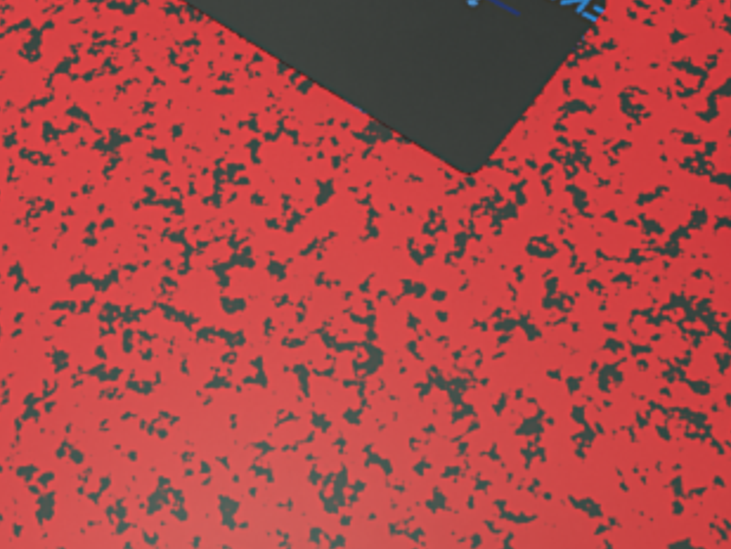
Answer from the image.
Question: Does the card at x=386, y=1 or the spot at pixel x=86, y=472 sit farther from the camera?
A: the card at x=386, y=1
B: the spot at pixel x=86, y=472
Answer: A

Question: How far off is the spot at pixel x=514, y=31 from whoever took this picture?
A: 74 millimetres
B: 241 millimetres
C: 133 millimetres
Answer: B

Question: Please determine how far apart the spot at pixel x=86, y=472 and the card at x=386, y=1 are.
A: 398 millimetres
B: 219 millimetres
C: 120 millimetres
Answer: C

